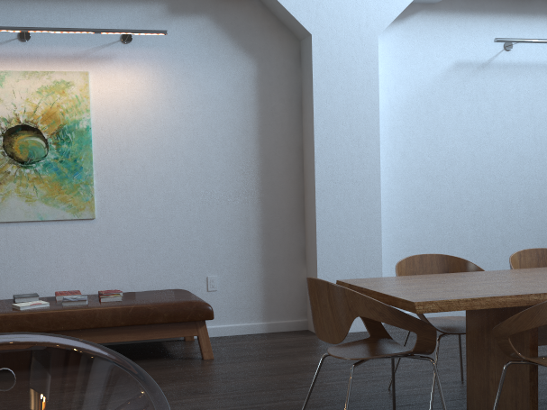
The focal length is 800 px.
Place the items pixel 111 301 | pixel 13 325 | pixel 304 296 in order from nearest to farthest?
pixel 13 325 < pixel 111 301 < pixel 304 296

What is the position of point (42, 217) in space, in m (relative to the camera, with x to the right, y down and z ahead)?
(-1.87, 0.10, 6.46)

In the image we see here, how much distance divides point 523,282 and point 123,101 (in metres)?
3.80

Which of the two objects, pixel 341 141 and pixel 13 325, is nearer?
pixel 13 325

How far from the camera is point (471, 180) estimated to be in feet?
24.8

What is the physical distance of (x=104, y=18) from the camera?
659 centimetres

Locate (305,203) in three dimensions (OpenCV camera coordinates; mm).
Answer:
(285, -14, 7056)

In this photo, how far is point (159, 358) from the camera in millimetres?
6034

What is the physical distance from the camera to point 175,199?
677 cm

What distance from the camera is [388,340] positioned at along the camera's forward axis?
13.7 feet

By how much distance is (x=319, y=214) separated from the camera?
22.4 feet

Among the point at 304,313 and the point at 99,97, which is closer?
the point at 99,97

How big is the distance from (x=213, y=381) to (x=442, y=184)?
326cm

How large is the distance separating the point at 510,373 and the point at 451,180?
3666 mm

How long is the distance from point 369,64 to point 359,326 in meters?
2.26

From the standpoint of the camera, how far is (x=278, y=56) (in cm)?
701

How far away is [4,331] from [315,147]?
292 cm

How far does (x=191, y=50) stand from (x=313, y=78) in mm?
1052

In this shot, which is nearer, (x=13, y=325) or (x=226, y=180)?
(x=13, y=325)

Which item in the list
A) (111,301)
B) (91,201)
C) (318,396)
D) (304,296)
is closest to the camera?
(318,396)

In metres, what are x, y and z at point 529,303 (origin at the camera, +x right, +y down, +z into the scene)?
(1.16, 0.45, 3.63)

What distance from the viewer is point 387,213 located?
732 cm

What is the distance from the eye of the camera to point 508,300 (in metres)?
3.61
